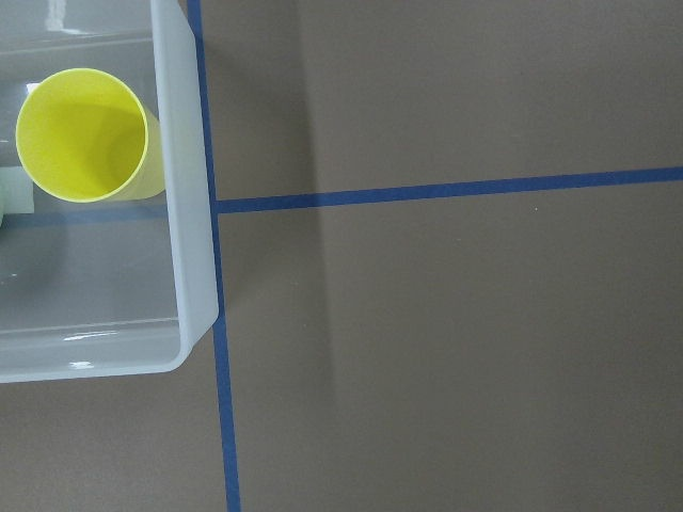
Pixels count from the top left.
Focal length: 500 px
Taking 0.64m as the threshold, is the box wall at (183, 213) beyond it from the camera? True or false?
false
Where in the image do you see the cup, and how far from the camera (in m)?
(82, 137), 0.34m
